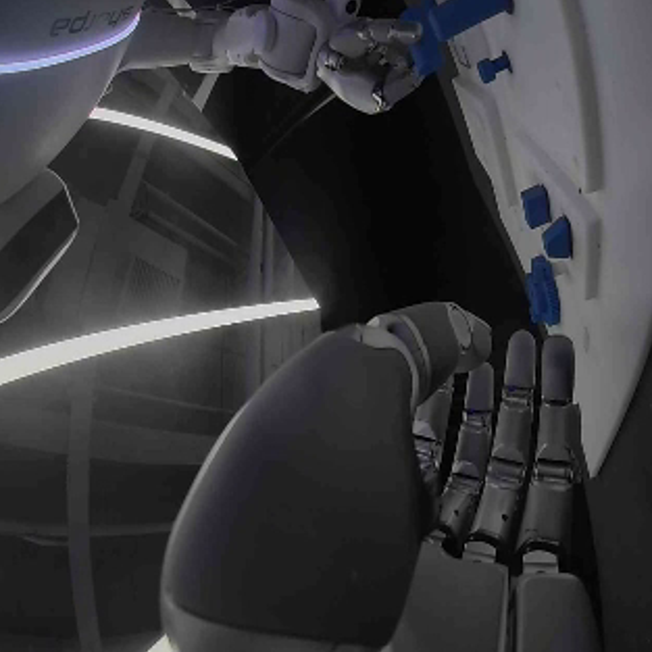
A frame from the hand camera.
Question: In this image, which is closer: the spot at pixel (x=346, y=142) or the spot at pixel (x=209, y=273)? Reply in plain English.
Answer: Closer: the spot at pixel (x=346, y=142)

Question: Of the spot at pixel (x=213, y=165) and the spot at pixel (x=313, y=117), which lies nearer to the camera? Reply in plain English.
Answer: The spot at pixel (x=313, y=117), I think.

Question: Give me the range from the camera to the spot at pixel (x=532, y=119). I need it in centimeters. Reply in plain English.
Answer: It's roughly 13.1 centimeters from the lens.

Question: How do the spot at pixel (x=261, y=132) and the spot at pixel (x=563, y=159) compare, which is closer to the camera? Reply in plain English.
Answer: The spot at pixel (x=563, y=159), by the look of it.

